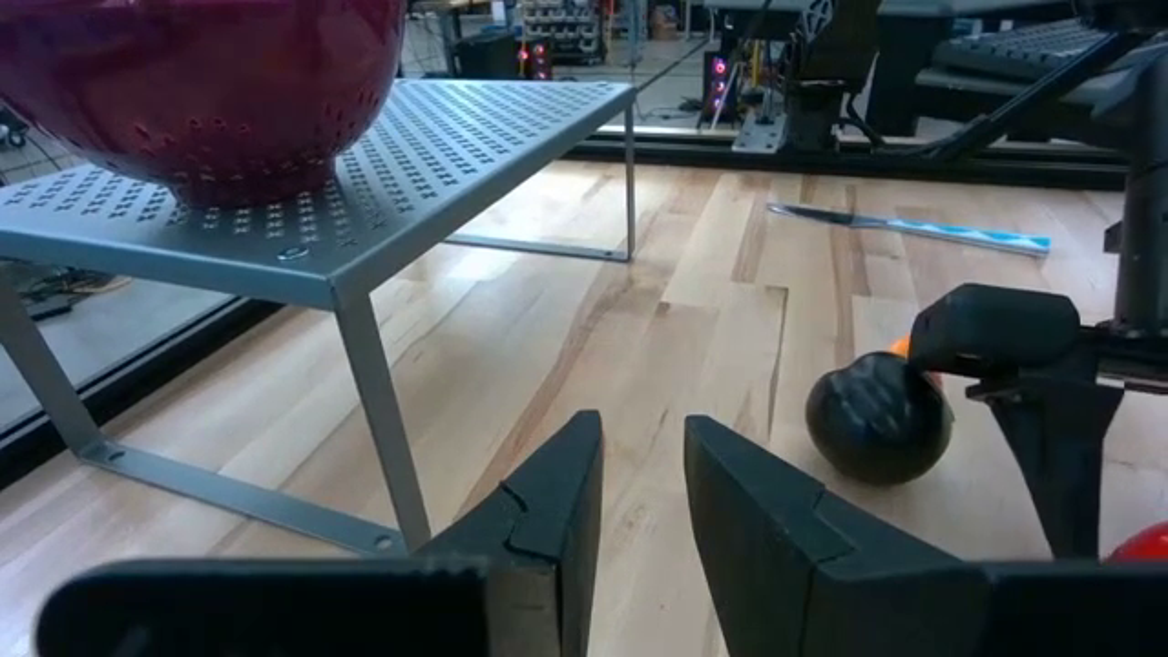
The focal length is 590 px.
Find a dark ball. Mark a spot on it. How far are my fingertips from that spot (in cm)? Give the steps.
Where the fingertips would meet: pixel (644, 437), depth ≈ 11.0 cm
Dark ball: pixel (878, 409), depth ≈ 24.7 cm
Forward = object depth − fingertip depth = 24.7 − 11.0 = 13.7 cm
Right of the fingertips ≈ 11.1 cm
Down from the fingertips ≈ 1.3 cm
Total distance = √(forward² + right² + down²) = √(13.7² + 11.1² + 1.3²) = 17.7 cm
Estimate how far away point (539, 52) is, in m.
4.83
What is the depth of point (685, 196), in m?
0.61
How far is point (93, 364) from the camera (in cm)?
35.9
